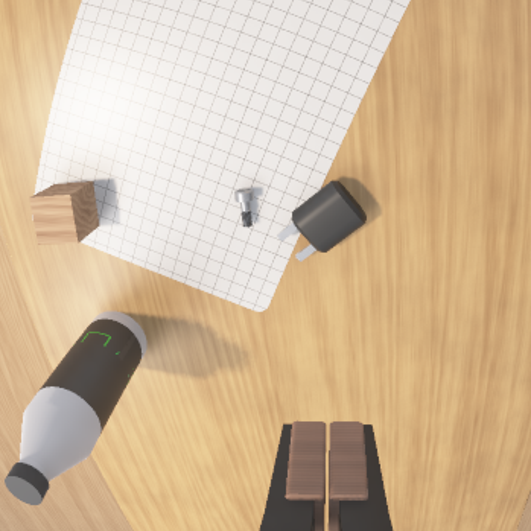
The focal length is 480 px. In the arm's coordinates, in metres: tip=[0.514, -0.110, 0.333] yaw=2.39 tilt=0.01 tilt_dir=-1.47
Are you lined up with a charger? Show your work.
Charger: at (326, 219)
Going straight down, the gripper lands at: (334, 199)
Offset right in the picture ≈ -0.006 m
Offset up in the picture ≈ -0.015 m
Picture right, in the arm's axes = (cos(yaw), sin(yaw)) = (cos(2.39), sin(2.39)) = (-0.731, 0.683)
Picture up, in the arm's axes = (-sin(yaw), cos(yaw)) = (-0.683, -0.731)
Move = offset right · picture right + offset up · picture up = -0.006 · (-0.731, 0.683) + (-0.015) · (-0.683, -0.731) = (0.015, 0.007) m
Target = tip + move = (0.514, -0.110) + (0.015, 0.007) = (0.529, -0.103) m
Length of the move = √(0.015² + 0.007²) = 0.017 m
Lined up (within 0.02 m)? 0.017 < 0.02, so yes
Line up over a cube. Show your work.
Cube: at (64, 213)
Going straight down, the gripper lands at: (334, 199)
Offset right in the picture ≈ -0.208 m
Offset up in the picture ≈ 0.000 m
Picture right, in the arm's axes = (cos(yaw), sin(yaw)) = (cos(2.39), sin(2.39)) = (-0.731, 0.683)
Picture up, in the arm's axes = (-sin(yaw), cos(yaw)) = (-0.683, -0.731)
Move = offset right · picture right + offset up · picture up = -0.208 · (-0.731, 0.683) + 0.000 · (-0.683, -0.731) = (0.152, -0.142) m
Target = tip + move = (0.514, -0.110) + (0.152, -0.142) = (0.666, -0.252) m
Length of the move = √(0.152² + (-0.142)²) = 0.208 m
Lined up before the move (within 0.02 m)? 0.208 ≥ 0.02, so no
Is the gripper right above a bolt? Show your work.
Bolt: at (245, 204)
Going straight down, the gripper lands at: (334, 199)
Offset right in the picture ≈ -0.067 m
Offset up in the picture ≈ -0.008 m
Picture right, in the arm's axes = (cos(yaw), sin(yaw)) = (cos(2.39), sin(2.39)) = (-0.731, 0.683)
Picture up, in the arm's axes = (-sin(yaw), cos(yaw)) = (-0.683, -0.731)
Move = offset right · picture right + offset up · picture up = -0.067 · (-0.731, 0.683) + (-0.008) · (-0.683, -0.731) = (0.054, -0.040) m
Target = tip + move = (0.514, -0.110) + (0.054, -0.040) = (0.568, -0.150) m
Length of the move = √(0.054² + (-0.040)²) = 0.067 m
Lined up (within 0.02 m)? 0.067 ≥ 0.02, so no
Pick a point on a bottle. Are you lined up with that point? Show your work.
Bottle: at (75, 403)
Going straight down, the gripper lands at: (334, 199)
Offset right in the picture ≈ -0.186 m
Offset up in the picture ≈ -0.117 m
Picture right, in the arm's axes = (cos(yaw), sin(yaw)) = (cos(2.39), sin(2.39)) = (-0.731, 0.683)
Picture up, in the arm's axes = (-sin(yaw), cos(yaw)) = (-0.683, -0.731)
Move = offset right · picture right + offset up · picture up = -0.186 · (-0.731, 0.683) + (-0.117) · (-0.683, -0.731) = (0.216, -0.042) m
Target = tip + move = (0.514, -0.110) + (0.216, -0.042) = (0.730, -0.152) m
Length of the move = √(0.216² + (-0.042)²) = 0.220 m
Lined up (within 0.02 m)? 0.220 ≥ 0.02, so no
